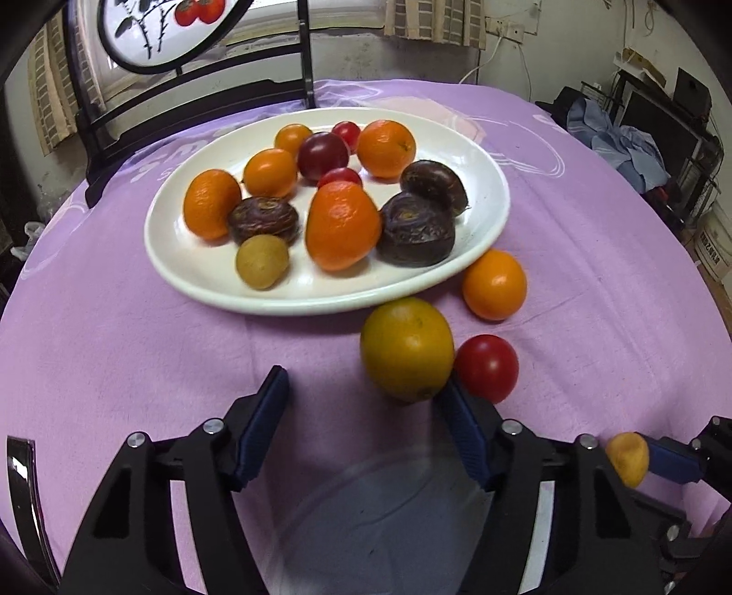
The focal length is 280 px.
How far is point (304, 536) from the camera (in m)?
0.08
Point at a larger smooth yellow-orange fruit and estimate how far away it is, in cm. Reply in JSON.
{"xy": [407, 348], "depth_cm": 9.4}
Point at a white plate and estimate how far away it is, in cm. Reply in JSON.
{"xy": [199, 269], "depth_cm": 14.2}
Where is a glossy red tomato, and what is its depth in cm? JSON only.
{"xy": [486, 362], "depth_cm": 10.1}
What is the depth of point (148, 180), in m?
0.23
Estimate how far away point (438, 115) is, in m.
0.28
